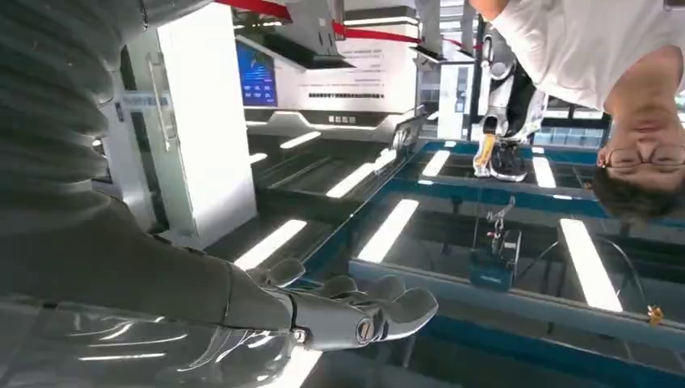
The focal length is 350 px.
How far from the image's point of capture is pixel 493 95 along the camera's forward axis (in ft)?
5.789

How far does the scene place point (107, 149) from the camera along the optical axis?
137.60 inches

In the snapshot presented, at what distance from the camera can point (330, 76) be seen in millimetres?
6804

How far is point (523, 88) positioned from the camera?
179.9cm
